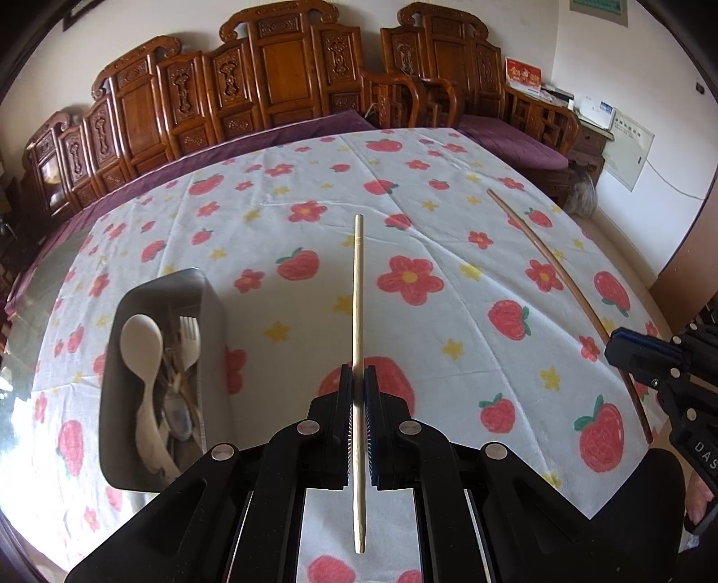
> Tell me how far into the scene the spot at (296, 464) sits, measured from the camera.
64 millimetres.
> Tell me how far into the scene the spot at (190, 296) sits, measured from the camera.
264 millimetres.
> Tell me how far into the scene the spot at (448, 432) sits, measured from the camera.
198 millimetres.
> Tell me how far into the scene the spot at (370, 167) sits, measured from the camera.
455 millimetres.
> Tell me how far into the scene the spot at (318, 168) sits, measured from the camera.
458 millimetres.
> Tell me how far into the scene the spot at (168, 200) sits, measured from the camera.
447 millimetres.
